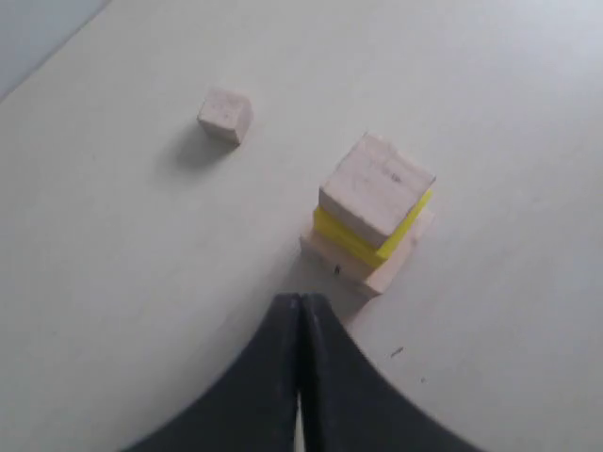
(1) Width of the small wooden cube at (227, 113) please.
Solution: 5.1 cm.
